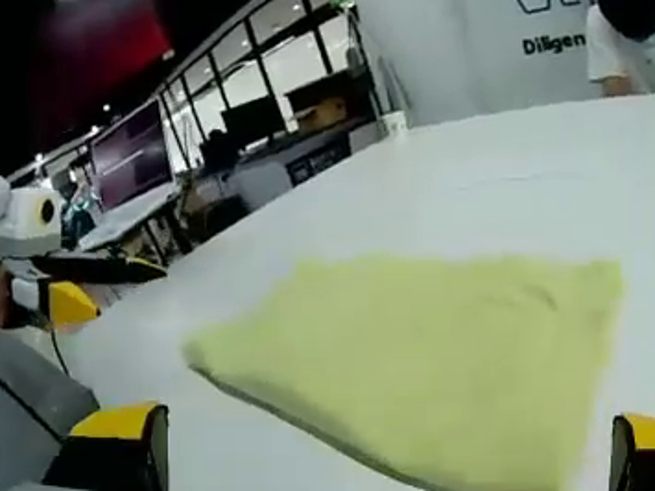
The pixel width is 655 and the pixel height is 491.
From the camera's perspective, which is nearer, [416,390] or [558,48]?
[416,390]

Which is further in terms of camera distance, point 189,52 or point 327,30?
point 189,52

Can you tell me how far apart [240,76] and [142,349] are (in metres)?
4.869

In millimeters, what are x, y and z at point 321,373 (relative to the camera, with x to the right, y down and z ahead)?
(-6, 99, 292)

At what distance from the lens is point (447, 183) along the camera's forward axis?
2.015 feet

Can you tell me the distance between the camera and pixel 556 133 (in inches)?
25.93

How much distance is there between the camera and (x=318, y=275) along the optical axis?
1.505 ft

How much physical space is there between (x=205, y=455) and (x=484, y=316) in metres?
0.240

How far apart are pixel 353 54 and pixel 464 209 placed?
251.1cm

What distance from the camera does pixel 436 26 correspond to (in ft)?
7.550

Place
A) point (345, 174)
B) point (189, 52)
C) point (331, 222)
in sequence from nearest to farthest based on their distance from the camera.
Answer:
point (331, 222) < point (345, 174) < point (189, 52)

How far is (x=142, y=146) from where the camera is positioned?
91.0 centimetres

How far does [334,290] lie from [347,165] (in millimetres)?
731

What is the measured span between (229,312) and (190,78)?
19.009ft

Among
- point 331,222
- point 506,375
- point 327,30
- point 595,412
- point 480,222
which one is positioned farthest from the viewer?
point 327,30

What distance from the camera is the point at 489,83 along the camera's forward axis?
2.450 m

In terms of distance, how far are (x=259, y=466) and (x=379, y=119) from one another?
2.686 m

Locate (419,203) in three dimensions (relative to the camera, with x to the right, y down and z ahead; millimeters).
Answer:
(137, -62, 571)

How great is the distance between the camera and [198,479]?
0.237 meters

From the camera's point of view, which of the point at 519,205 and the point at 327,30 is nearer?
the point at 519,205

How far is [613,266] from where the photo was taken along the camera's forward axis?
0.259m

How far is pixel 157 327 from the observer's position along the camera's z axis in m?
0.524

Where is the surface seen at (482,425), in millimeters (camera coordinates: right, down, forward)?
(85, 104, 193)
